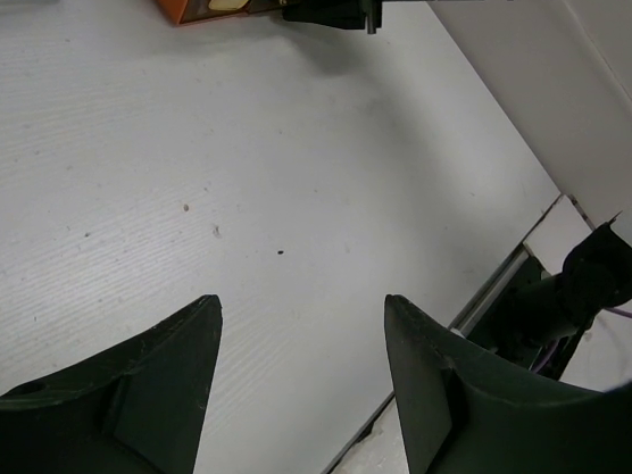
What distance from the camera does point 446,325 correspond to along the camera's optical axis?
16.55 inches

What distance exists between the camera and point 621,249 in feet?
1.23

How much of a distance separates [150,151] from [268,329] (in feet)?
0.51

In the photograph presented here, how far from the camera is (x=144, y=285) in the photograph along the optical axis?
28.3 cm

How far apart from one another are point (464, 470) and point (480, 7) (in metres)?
0.75

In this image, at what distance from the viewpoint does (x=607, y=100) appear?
618 mm

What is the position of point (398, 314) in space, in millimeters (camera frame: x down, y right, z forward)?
(21, 23, 121)

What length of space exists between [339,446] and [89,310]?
189mm

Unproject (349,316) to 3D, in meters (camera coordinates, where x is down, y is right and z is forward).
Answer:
(0.065, 0.027, 0.362)

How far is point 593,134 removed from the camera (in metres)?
0.64

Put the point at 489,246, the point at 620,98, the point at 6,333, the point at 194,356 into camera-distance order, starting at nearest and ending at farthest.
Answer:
1. the point at 194,356
2. the point at 6,333
3. the point at 489,246
4. the point at 620,98

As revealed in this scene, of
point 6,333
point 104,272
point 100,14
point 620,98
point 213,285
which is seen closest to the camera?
point 6,333

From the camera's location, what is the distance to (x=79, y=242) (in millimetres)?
273

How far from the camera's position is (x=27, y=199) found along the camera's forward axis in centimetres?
26.8

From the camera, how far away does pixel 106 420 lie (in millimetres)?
70

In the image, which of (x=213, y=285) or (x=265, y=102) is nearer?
(x=213, y=285)

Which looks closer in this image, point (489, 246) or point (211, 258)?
point (211, 258)

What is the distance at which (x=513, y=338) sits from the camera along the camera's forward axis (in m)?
0.45

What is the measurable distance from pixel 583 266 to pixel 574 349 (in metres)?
0.17

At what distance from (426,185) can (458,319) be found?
15.4 cm

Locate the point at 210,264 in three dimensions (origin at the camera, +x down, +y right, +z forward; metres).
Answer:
(0.020, -0.074, 0.315)

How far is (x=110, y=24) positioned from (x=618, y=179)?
0.67m

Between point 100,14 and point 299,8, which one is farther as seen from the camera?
point 299,8
